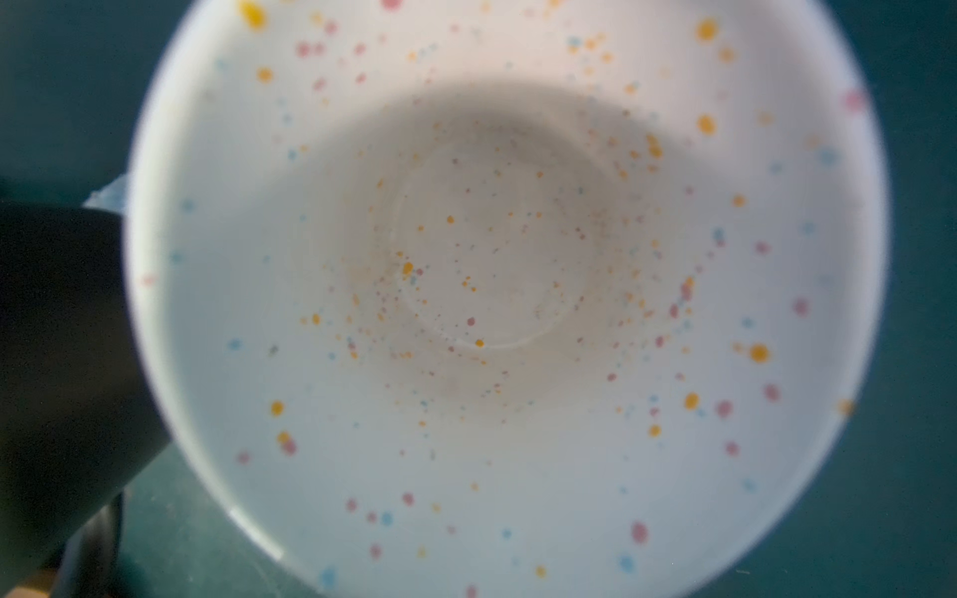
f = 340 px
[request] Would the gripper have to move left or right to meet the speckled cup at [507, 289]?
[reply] Right
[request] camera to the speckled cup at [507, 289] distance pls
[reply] 123 millimeters
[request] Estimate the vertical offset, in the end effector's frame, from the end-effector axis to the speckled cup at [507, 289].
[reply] Up: 28 millimeters
